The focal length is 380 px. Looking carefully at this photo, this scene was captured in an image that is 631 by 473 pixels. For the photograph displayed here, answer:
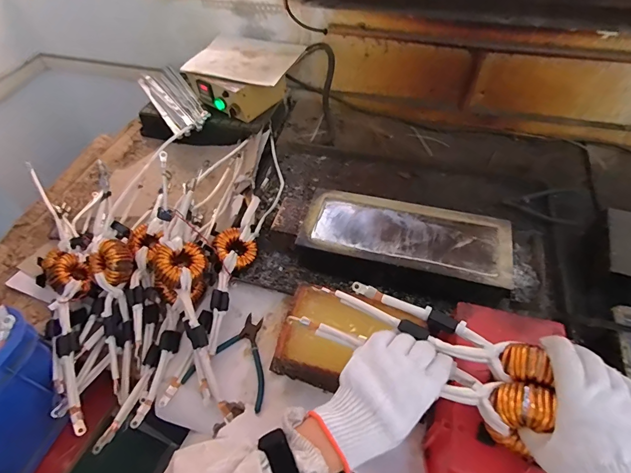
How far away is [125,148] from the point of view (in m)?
1.00

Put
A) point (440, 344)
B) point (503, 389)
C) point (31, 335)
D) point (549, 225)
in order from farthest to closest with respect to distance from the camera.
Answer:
point (549, 225), point (31, 335), point (440, 344), point (503, 389)

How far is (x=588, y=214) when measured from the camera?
2.428ft

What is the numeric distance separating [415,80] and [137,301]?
805mm

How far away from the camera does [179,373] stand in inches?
22.67

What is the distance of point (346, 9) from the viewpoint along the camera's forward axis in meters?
0.89

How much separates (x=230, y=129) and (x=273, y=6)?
324 millimetres

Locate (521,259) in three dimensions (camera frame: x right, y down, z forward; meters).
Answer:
(0.334, 0.038, 0.609)

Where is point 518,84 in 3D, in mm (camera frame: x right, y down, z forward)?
(487, -363, 898)

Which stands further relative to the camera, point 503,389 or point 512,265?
point 512,265

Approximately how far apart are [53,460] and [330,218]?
22.72 inches

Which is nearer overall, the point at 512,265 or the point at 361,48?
the point at 512,265

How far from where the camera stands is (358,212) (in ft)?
2.20

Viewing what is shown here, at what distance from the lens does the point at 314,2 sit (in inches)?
35.80

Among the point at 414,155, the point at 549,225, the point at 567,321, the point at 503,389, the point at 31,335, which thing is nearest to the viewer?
the point at 503,389

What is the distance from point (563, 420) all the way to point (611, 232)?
1.513 ft

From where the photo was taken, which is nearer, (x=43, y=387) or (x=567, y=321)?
(x=43, y=387)

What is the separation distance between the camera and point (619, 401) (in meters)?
0.32

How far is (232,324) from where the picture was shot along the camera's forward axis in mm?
626

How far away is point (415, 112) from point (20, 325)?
0.93 meters

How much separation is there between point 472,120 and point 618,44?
1.010 feet

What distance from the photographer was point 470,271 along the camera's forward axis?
1.863ft

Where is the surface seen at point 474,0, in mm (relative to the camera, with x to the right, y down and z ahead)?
(338, -503, 800)
